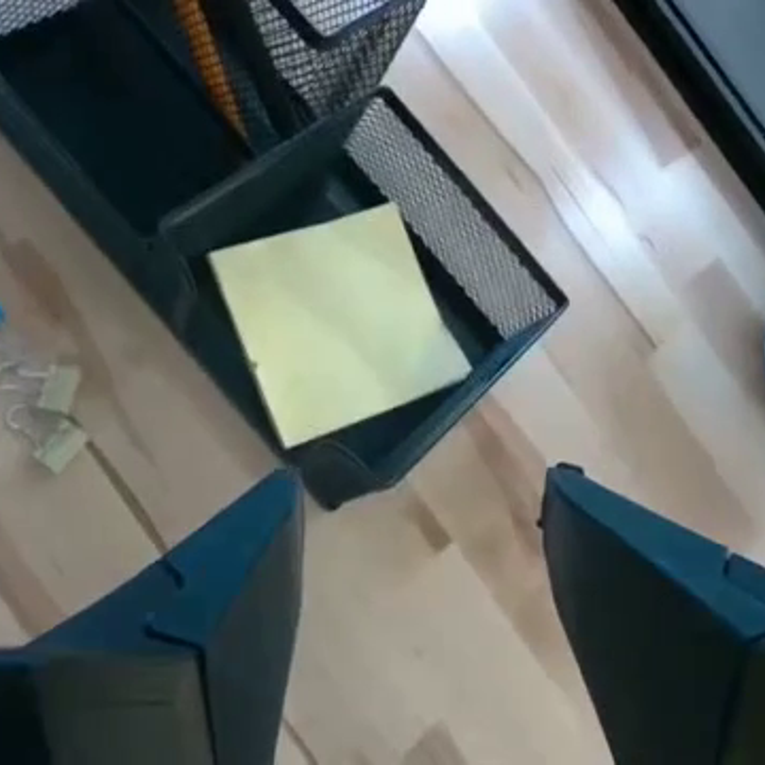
From the fingertips, how far forward (along the gripper axis) is the organizer at 75,71?
18.4 cm.
For the fingers to point straight at the organizer at 75,71, how much horizontal and vertical travel is needed?
Left: 12.2 cm, up: 7.4 cm.
Align with the small binder clip at 58,438: left or right?
Left.
If the end effector travels 20 cm straight along where it's pointed, does it stop short of the small binder clip at 58,438?
No.
